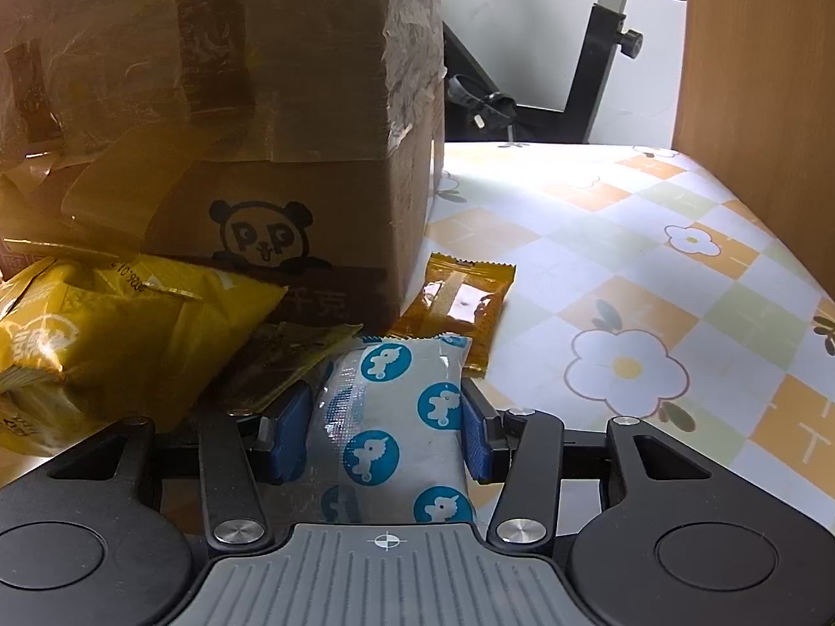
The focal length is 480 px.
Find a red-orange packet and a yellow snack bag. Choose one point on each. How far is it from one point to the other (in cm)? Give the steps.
Red-orange packet: at (462, 295), depth ≈ 23.0 cm
Yellow snack bag: at (108, 323), depth ≈ 11.3 cm
Offset in the image plane ≈ 11.1 cm
Depth offset = 23.0 − 11.3 = 11.7 cm
Total distance = √(offset in the image plane² + depth offset²) = √(11.1² + 11.7²) = 16.1 cm
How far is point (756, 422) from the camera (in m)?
0.152
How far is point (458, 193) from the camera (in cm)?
34.8
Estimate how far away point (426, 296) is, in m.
0.229
